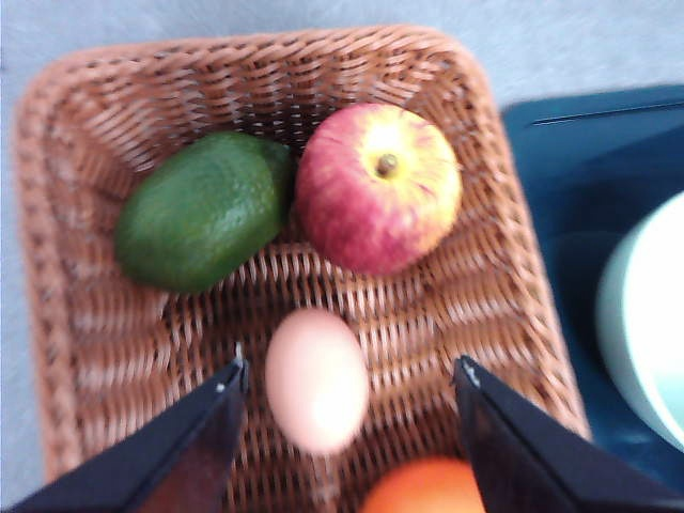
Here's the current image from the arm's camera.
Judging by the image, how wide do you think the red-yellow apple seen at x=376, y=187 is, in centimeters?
About 6.8 centimeters.
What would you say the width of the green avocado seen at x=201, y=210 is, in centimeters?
About 5.1 centimeters.
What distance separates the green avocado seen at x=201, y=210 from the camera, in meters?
About 0.188 meters.
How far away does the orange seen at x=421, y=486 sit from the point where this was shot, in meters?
About 0.192 meters.
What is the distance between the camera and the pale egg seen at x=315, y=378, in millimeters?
About 200 millimeters.
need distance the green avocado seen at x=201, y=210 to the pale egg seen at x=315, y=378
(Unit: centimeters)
About 8.2 centimeters.
